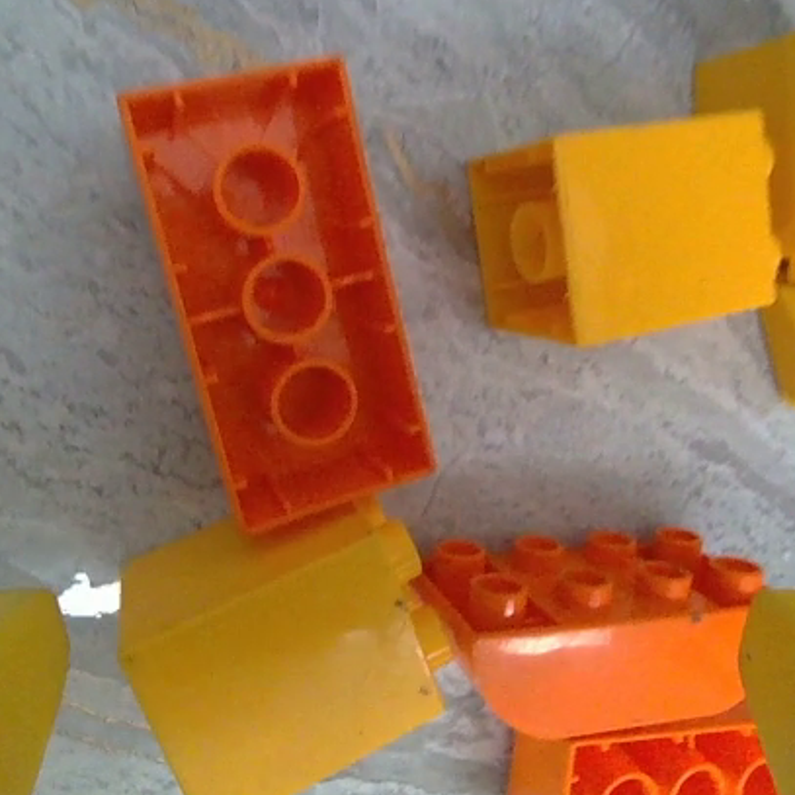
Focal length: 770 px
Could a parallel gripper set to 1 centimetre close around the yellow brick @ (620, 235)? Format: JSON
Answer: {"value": false}
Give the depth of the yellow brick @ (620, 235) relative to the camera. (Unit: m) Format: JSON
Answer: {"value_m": 0.115}
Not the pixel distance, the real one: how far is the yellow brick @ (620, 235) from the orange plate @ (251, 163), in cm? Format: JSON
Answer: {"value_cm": 5.6}
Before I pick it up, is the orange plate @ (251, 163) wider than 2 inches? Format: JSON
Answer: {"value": false}
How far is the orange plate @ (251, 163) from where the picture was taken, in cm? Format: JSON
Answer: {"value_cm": 11.1}
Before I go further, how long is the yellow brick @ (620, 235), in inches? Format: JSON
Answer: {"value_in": 1.9}
